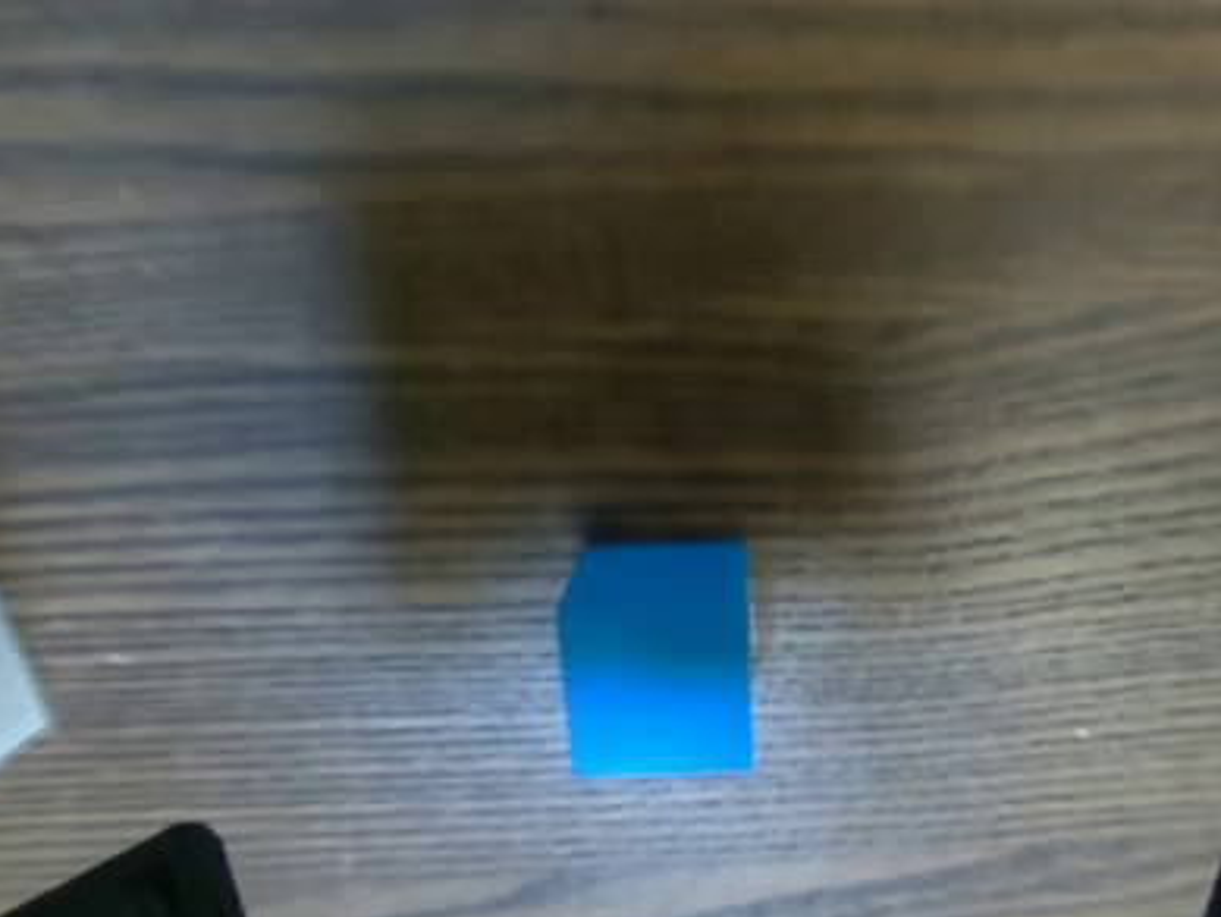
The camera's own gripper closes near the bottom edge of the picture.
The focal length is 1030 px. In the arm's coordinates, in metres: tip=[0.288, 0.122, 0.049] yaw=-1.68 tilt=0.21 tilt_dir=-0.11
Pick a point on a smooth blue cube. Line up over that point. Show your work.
Smooth blue cube: pixel (654, 601)
Where the gripper would land: (724, 711)
Error right in the picture ≈ -0.010 m
Error up in the picture ≈ 0.014 m
Picture right, in the arm's axes = (cos(yaw), sin(yaw)) = (cos(-1.68), sin(-1.68)) = (-0.109, -0.994)
Picture up, in the arm's axes = (-sin(yaw), cos(yaw)) = (0.994, -0.109)
Move = error right * picture right + error up * picture up = -0.010 * (-0.109, -0.994) + 0.014 * (0.994, -0.109) = (0.015, 0.008) m
Goal = tip + move = (0.288, 0.122) + (0.015, 0.008) = (0.303, 0.130) m
Length of the move = sqrt(0.015^2 + 0.008^2) = 0.017 m
Already lined up (within 0.02 m)? 0.017 < 0.02, so yes
